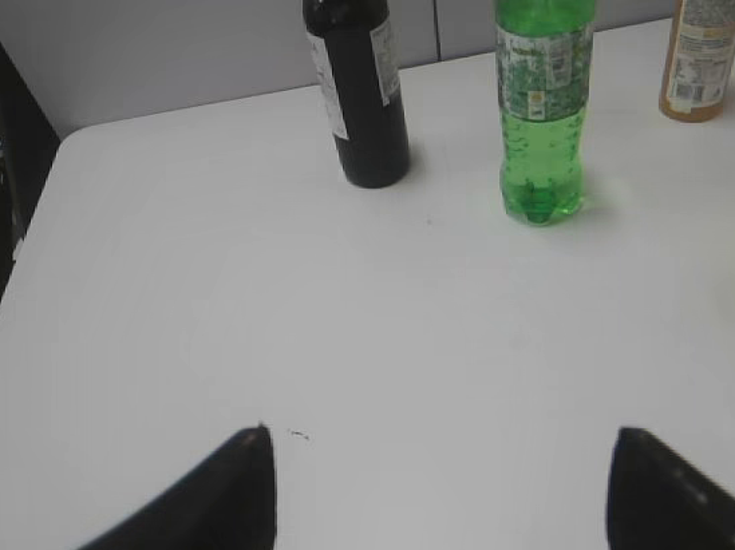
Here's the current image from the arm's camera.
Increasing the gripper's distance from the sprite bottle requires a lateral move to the left.
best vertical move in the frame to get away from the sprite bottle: down
